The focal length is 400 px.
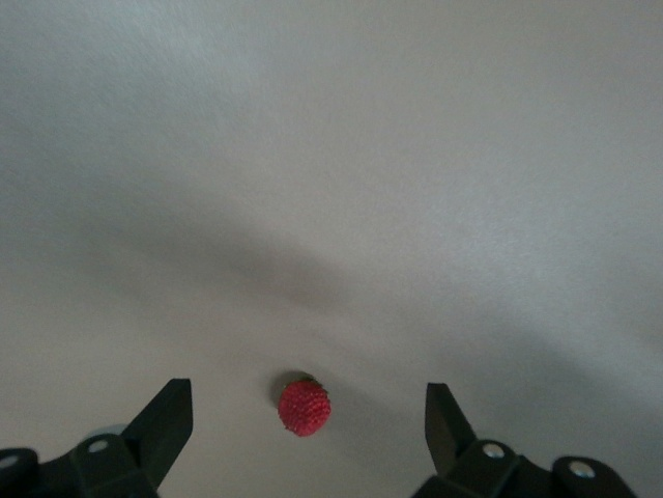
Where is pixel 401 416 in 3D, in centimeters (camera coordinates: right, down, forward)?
(4.2, 10.4, 25.5)

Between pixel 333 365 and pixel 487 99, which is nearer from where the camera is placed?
pixel 487 99

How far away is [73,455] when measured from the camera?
0.101 meters

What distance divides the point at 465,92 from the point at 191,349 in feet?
0.716

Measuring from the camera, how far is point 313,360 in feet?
0.809

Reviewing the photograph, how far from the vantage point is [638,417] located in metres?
0.261

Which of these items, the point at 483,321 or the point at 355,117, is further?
the point at 483,321

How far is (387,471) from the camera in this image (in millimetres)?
261

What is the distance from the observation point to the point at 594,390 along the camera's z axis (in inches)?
10.09

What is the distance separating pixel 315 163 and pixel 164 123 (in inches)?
3.39

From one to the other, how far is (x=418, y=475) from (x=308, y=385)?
0.099m

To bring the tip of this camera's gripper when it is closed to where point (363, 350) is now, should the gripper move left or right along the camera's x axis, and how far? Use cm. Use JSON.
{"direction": "right", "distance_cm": 2.8}

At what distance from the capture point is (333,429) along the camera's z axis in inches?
10.03

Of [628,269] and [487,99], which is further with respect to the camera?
[628,269]

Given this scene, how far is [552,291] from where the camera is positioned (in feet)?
0.800

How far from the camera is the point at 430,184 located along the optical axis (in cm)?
23.0

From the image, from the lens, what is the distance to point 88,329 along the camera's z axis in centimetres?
24.0

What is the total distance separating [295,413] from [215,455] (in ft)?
0.224

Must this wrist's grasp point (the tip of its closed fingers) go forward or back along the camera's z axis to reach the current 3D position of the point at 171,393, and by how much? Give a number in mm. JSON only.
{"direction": "back", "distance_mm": 29}

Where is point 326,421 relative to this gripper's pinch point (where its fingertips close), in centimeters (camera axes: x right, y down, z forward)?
(0.5, 4.4, 8.9)

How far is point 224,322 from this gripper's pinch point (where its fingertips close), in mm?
97

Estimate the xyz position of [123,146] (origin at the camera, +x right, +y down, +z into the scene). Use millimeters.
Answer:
(-118, -59, 222)

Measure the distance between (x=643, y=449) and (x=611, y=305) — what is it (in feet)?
0.346

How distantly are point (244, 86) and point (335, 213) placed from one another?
3.34 inches

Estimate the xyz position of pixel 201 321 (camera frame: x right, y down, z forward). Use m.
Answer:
(-0.080, 0.041, 0.241)
